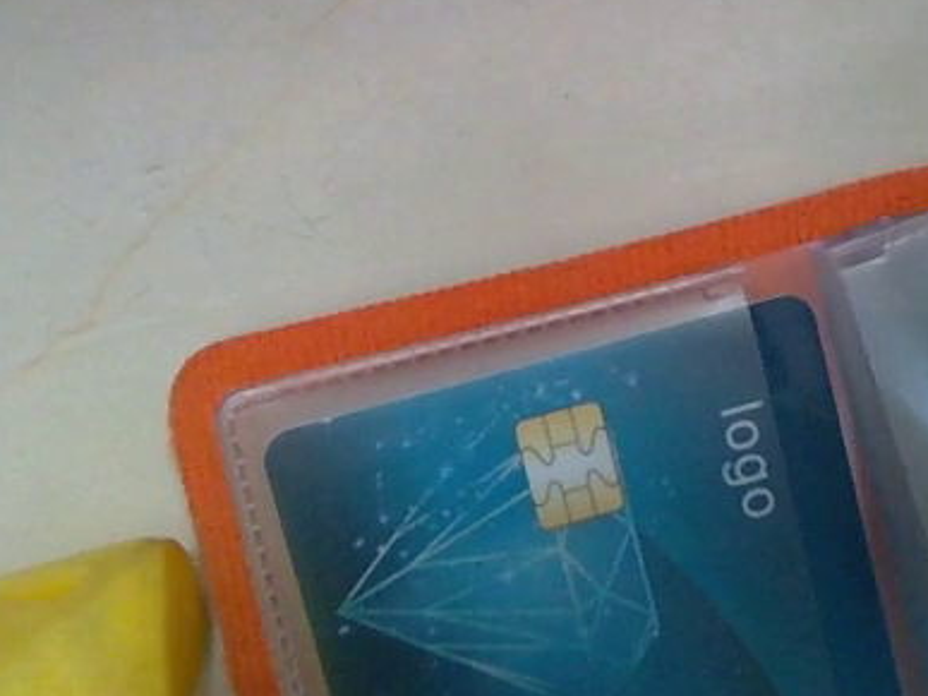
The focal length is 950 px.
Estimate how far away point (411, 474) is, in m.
0.091
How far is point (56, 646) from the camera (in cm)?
7.2
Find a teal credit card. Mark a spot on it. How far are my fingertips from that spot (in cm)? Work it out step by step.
Where the fingertips would meet: pixel (623, 585), depth ≈ 9.4 cm
Teal credit card: pixel (588, 584), depth ≈ 9.2 cm
Forward = object depth - fingertip depth = 9.2 - 9.4 = -0.2 cm
Right of the fingertips ≈ -0.3 cm
Down from the fingertips ≈ -0.1 cm
Distance = sqrt(forward^2 + right^2 + down^2) = sqrt((-0.2)^2 + (-0.3)^2 + (-0.1)^2) = 0.4 cm
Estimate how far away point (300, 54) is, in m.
0.094
